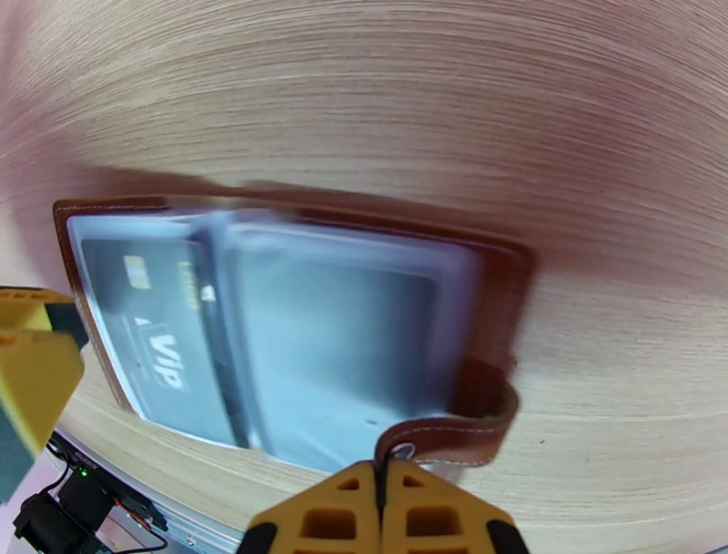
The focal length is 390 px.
<question>Guess how far the small brown leather card holder at (x=510, y=274) is from the lens.
A: 5.7cm B: 8.9cm</question>
<answer>B</answer>
<question>Guess how far point (x=144, y=286) is from the lens.
A: 47.9cm B: 10.6cm C: 22.6cm D: 101.7cm</question>
<answer>B</answer>
<question>Guess how far point (x=154, y=163) is from the lens.
A: 21.0cm B: 14.2cm C: 9.6cm</question>
<answer>C</answer>
<question>Guess how far point (x=173, y=140) is from the lens.
A: 9.1cm B: 4.6cm</question>
<answer>A</answer>
<question>Guess how far point (x=219, y=398) is from the lens.
A: 59.2cm B: 12.6cm C: 27.3cm D: 5.8cm</question>
<answer>B</answer>
<question>Guess how far point (x=219, y=490) is from the lens.
A: 32.2cm B: 19.4cm C: 53.4cm D: 88.7cm</question>
<answer>B</answer>
<question>Depth to point (x=239, y=60), please.
A: 1.6cm B: 3.5cm C: 7.7cm D: 0.7cm</question>
<answer>C</answer>
